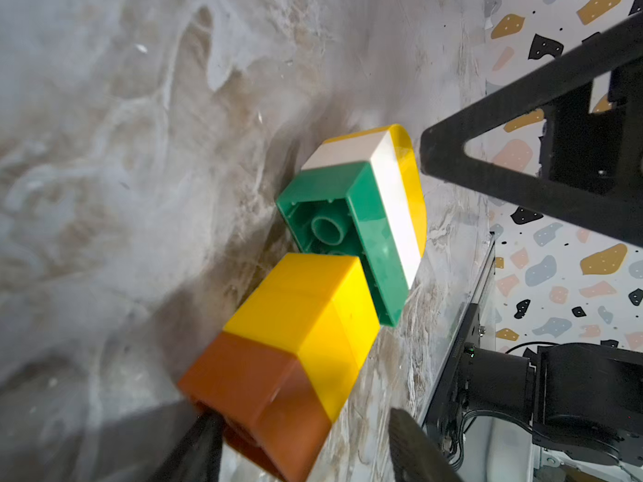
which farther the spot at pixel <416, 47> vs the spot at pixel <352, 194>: the spot at pixel <416, 47>
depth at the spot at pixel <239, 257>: 0.103 m
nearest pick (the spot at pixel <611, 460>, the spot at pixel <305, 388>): the spot at pixel <305, 388>
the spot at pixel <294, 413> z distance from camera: 0.078 m
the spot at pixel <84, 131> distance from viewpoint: 0.067 m
